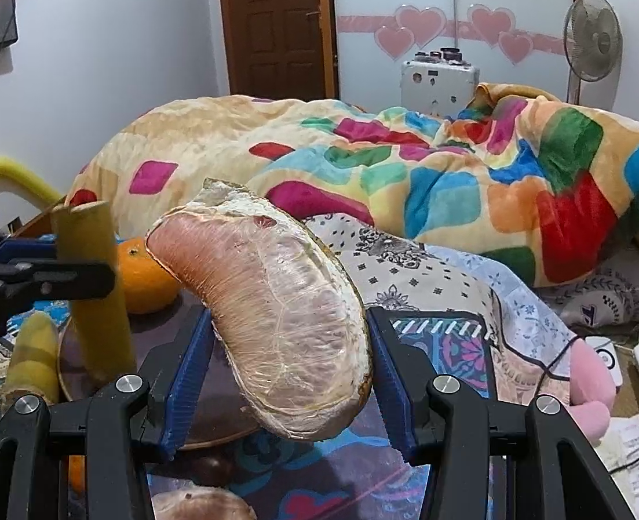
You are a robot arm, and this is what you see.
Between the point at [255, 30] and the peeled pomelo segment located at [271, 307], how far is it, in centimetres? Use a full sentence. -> distance from the peeled pomelo segment located at [271, 307] to the point at [255, 30] is roughly 282.9 cm
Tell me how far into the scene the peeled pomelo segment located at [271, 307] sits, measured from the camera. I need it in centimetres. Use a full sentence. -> Looking through the camera, the peeled pomelo segment located at [271, 307] is about 11.5 cm away.
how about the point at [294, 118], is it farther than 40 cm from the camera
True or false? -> True.
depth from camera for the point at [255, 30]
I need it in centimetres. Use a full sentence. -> Seen from the camera, the point at [255, 30] lies at a depth of 229.2 cm.
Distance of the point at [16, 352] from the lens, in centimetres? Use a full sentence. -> In this image, the depth of the point at [16, 352] is roughly 16.1 cm.
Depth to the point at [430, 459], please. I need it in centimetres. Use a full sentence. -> The distance between the lens and the point at [430, 459] is 6.8 cm.
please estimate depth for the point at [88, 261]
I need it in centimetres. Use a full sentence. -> From where the picture was taken, the point at [88, 261] is about 13.9 cm away.
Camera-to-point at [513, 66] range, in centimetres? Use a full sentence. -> The point at [513, 66] appears at a camera distance of 158.3 cm.
